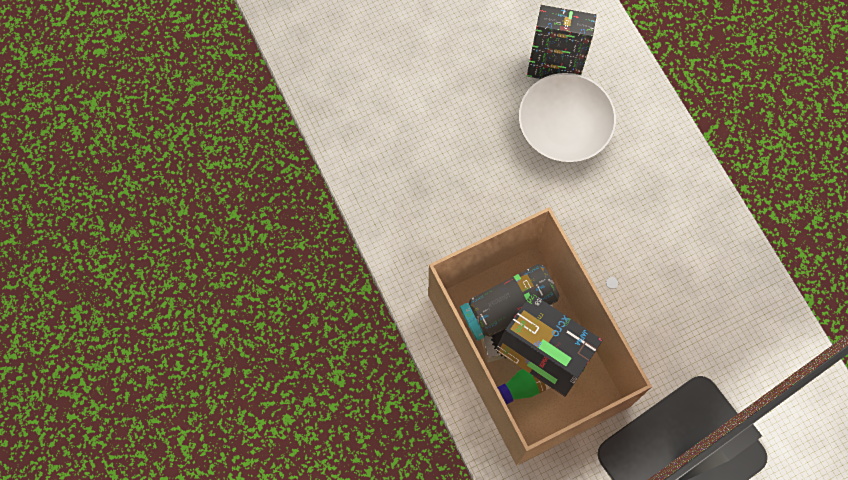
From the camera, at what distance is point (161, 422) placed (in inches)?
103.59

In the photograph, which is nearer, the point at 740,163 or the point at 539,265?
the point at 539,265

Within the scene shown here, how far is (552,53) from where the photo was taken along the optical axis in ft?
5.847

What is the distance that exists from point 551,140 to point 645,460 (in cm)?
54.3

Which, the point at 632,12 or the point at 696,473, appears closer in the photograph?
the point at 696,473

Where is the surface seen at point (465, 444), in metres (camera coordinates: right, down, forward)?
(0.064, 0.313, 1.680)

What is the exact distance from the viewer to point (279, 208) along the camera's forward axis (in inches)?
110.36

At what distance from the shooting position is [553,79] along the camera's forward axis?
6.003 ft

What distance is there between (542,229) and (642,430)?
0.343 metres

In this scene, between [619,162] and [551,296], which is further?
[619,162]

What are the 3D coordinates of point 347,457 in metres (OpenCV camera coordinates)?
(-0.182, 0.517, 2.607)

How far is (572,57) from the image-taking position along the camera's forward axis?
5.845ft

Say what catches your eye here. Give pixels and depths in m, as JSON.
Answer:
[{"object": "box", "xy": [560, 42], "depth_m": 1.744}]

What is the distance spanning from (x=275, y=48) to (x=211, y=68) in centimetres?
108.9

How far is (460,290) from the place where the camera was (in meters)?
1.753

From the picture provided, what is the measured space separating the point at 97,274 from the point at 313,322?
55.8 cm

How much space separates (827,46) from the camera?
2954mm

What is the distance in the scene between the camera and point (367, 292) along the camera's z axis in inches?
107.65
